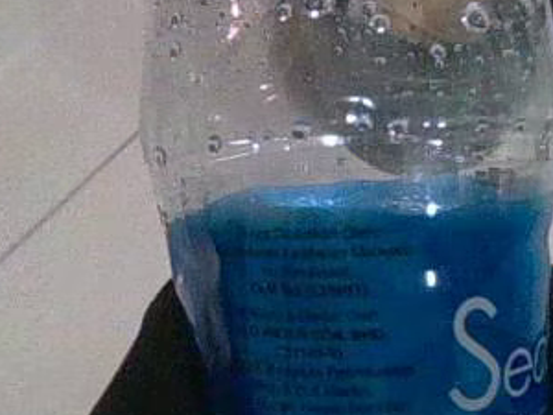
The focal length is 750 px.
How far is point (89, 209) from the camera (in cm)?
67.7
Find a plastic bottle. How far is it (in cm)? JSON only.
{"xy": [352, 65], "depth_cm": 7.6}
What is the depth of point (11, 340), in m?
0.661
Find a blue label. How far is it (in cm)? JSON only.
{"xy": [369, 314], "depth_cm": 6.8}
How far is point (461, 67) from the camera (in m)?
0.069
